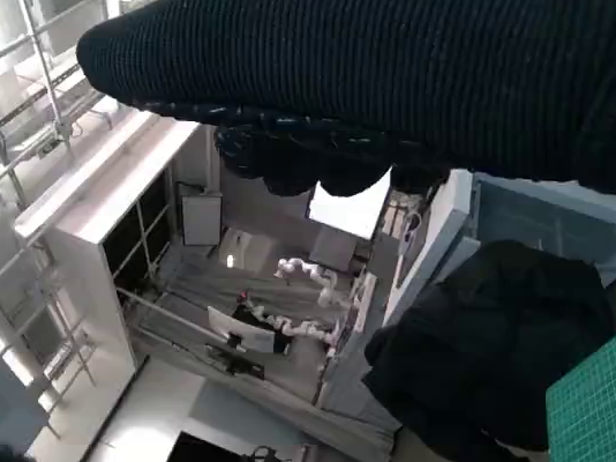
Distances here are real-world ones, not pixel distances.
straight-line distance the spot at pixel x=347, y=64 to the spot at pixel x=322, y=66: 0.4cm
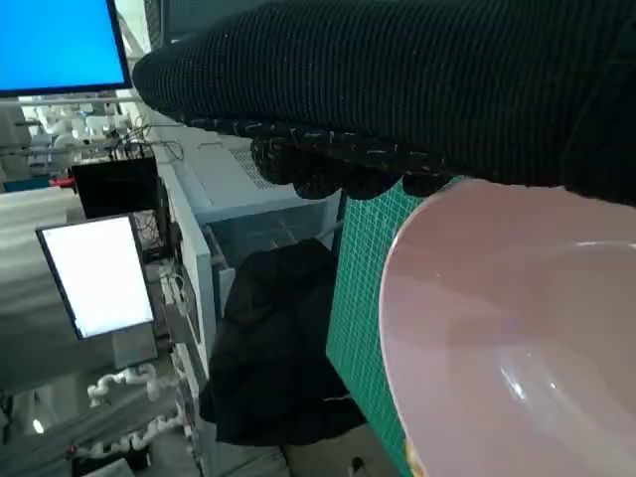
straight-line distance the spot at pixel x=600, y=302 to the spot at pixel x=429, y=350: 6.8cm
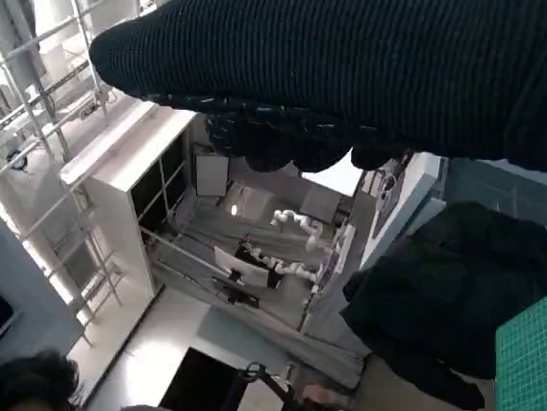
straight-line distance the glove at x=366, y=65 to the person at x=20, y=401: 86.7cm
